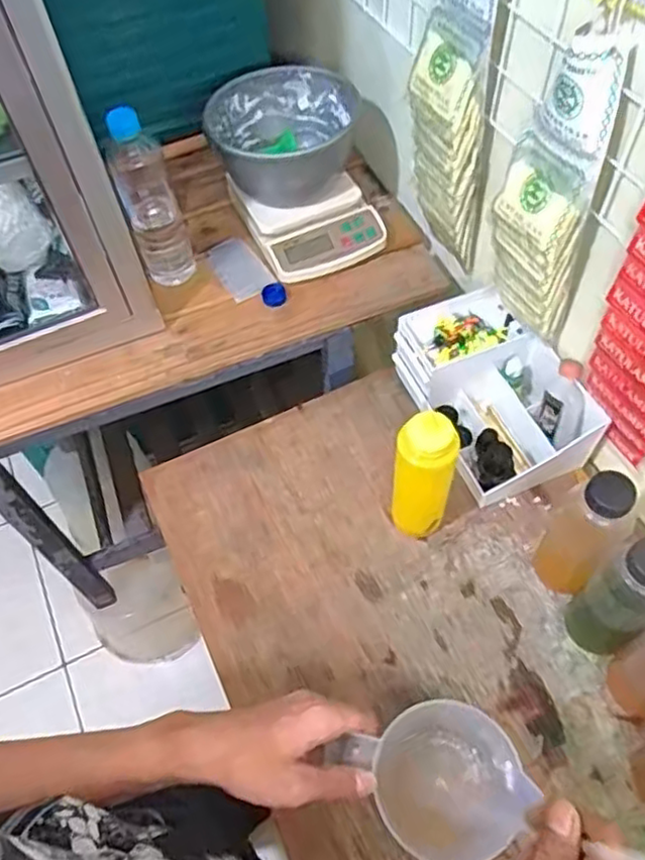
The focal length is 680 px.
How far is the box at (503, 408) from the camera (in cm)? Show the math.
Opposite edges: (441, 301), (554, 479)
Real span ≈ 25.2 cm
Span in pixels = √((554 - 441)² + (479 - 301)²) = 211 px
Distance from the camera = focal length · real span / span in pixels = 680 · 25.2 / 211 = 81.2 cm
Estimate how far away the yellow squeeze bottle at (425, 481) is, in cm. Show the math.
Opposite edges: (434, 410), (408, 536)
Real span ≈ 13.5 cm
Span in pixels = √((434 - 408)² + (536 - 410)²) = 129 px
Distance from the camera = focal length · real span / span in pixels = 680 · 13.5 / 129 = 71.2 cm
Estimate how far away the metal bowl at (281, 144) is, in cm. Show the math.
Opposite edges: (201, 117), (359, 117)
Real span ≈ 20.6 cm
Span in pixels = 359 - 201 = 158 px
Distance from the camera = focal length · real span / span in pixels = 680 · 20.6 / 158 = 88.7 cm
